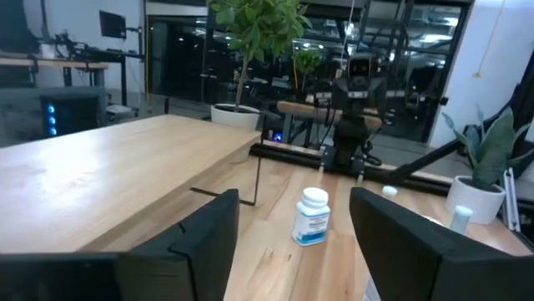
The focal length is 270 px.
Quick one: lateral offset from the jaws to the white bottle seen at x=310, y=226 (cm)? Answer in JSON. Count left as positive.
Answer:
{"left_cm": -5.2}
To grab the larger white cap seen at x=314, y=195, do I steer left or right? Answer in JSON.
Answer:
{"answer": "right"}
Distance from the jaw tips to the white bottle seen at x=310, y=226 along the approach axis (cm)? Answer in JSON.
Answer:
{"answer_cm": 25.6}
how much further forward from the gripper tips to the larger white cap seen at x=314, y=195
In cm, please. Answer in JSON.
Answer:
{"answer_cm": 27.4}
